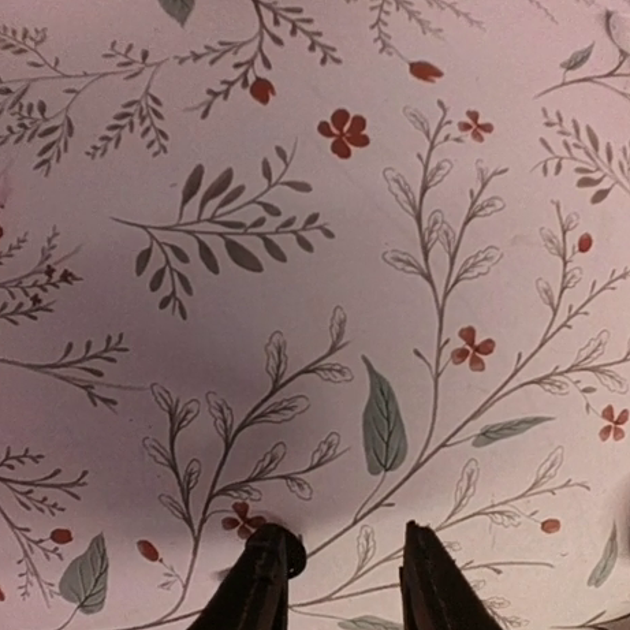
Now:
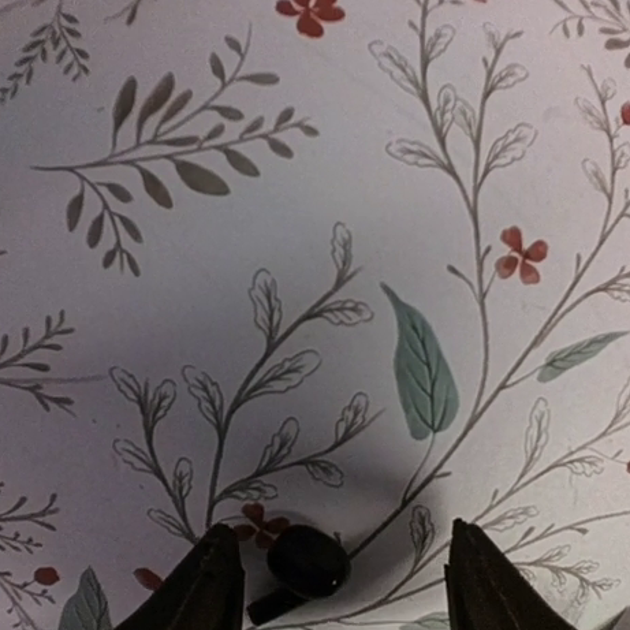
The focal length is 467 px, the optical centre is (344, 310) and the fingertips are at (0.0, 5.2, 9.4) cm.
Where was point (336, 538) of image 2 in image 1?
[299, 538]
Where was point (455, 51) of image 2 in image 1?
[449, 182]
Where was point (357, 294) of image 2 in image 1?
[343, 360]
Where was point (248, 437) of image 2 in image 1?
[247, 452]
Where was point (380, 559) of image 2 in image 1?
[330, 562]
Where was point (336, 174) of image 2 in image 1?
[343, 269]
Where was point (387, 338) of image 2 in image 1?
[360, 395]
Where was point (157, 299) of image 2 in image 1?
[196, 339]
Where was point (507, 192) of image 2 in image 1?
[470, 299]
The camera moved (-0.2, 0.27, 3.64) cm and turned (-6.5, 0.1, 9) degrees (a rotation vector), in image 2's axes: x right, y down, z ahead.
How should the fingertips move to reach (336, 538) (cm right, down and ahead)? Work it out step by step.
Match in image 1: (299, 538)
Lens distortion: too large to triangulate
Depth: about 10.0 cm
Right of the camera: about -0.2 cm
Down from the camera: about 5.3 cm
Offset = (right, down, depth) - fingertips = (-0.2, 5.3, 10.0) - (0.0, 5.2, 9.4) = (-0.2, 0.1, 0.6) cm
Between the fingers? yes
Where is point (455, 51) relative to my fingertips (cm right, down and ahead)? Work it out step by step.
Match in image 1: (449, 182)
Lens distortion: too large to triangulate
Depth: about 10.2 cm
Right of the camera: about 2.8 cm
Down from the camera: about -6.5 cm
Offset = (right, down, depth) - fingertips = (2.8, -6.5, 10.2) - (0.0, 5.2, 9.4) = (2.8, -11.7, 0.8) cm
Between the fingers? no
